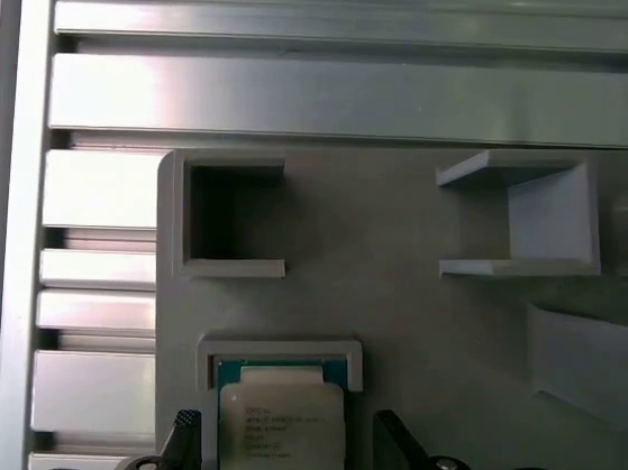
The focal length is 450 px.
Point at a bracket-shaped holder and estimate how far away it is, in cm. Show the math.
Pixel: (552, 189)
Edge pixels: (517, 151), (519, 277)
Size in pixels = sqrt((519 - 517)^2 + (277 - 151)^2) = 126 px
Physical size: about 3.8 cm
Depth = focal length * physical size / size in pixels = 450 * 3.8 / 126 = 13.6 cm
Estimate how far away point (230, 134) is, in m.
0.18
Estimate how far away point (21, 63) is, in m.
0.18
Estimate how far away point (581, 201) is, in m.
0.13
